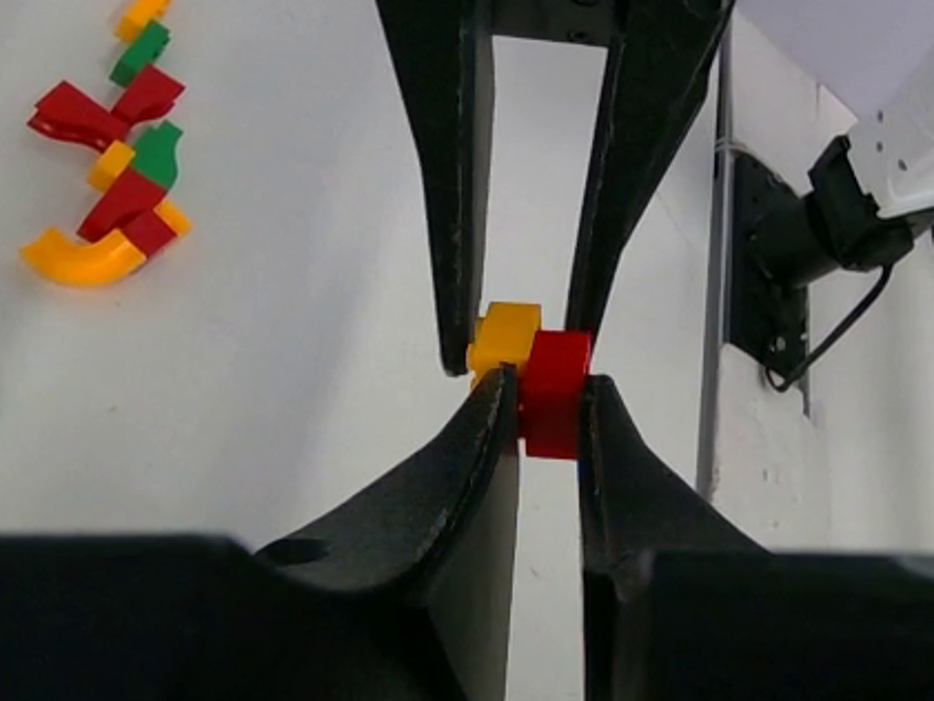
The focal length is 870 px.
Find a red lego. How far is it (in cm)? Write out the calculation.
Location: (555, 371)
Endpoints: (543, 455), (560, 332)
Span in pixels = √((560 - 543)² + (455 - 332)²) = 124 px
True span ≈ 2.1 cm
Distance from the camera = focal length · true span / span in pixels = 870 · 2.1 / 124 = 14.7 cm
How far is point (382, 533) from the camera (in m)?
0.08
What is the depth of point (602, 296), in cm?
15.7
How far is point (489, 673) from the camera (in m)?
0.10
